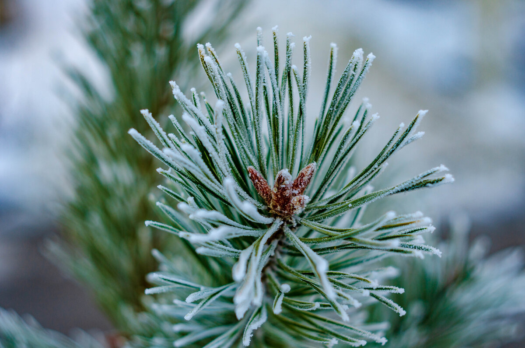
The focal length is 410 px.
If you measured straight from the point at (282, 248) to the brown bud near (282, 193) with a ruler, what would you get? 2.2 centimetres
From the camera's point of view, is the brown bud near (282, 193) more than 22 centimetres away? no
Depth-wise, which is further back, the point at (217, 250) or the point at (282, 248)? the point at (282, 248)
